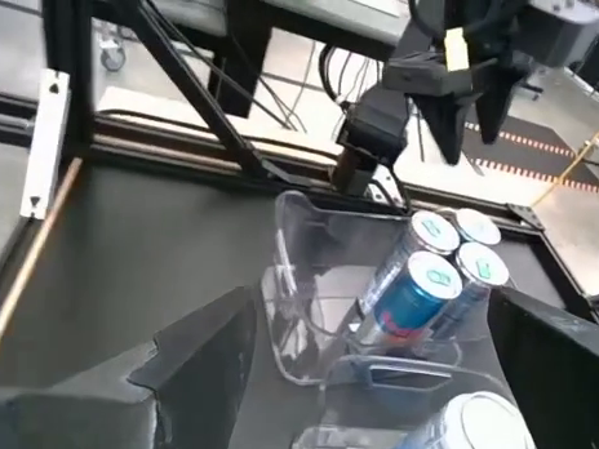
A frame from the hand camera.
The along-axis distance from the fingertips to the blue-and-silver soda can at (483,269) works out to 10.4 inches.
The side of the gripper that the blue-and-silver soda can at (483,269) is on is the right.
